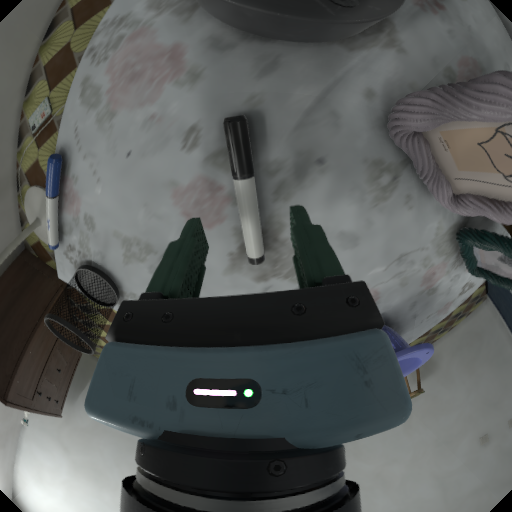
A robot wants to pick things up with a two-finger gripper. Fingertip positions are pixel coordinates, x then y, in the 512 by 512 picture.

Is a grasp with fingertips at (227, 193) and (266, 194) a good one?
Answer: Yes

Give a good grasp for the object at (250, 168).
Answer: [[224, 197], [269, 191]]

